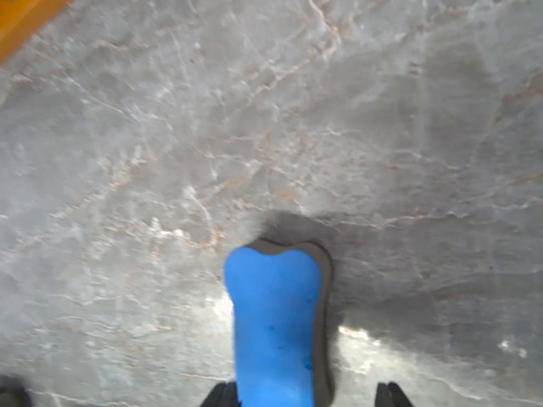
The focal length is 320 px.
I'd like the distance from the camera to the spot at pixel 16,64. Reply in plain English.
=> It's 18.4 cm away.
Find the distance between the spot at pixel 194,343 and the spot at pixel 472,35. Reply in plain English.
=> approx 16.1 cm
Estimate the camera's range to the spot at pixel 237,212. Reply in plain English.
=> Depth: 13.9 cm.
